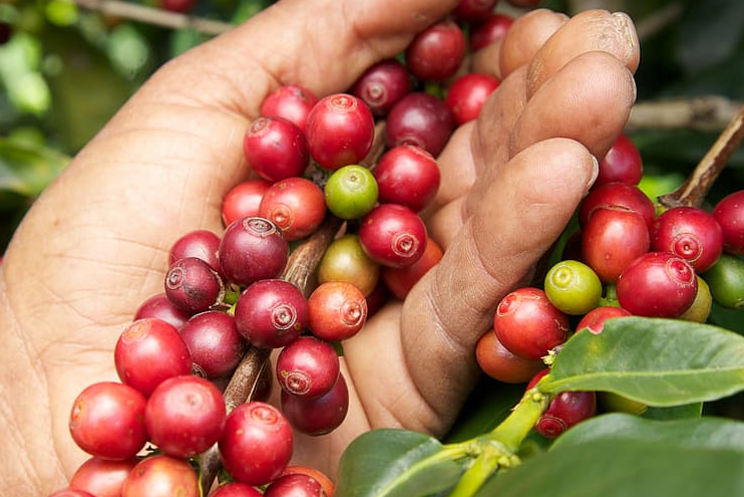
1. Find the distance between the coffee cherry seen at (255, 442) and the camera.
around 0.233m
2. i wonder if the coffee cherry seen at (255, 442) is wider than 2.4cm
no
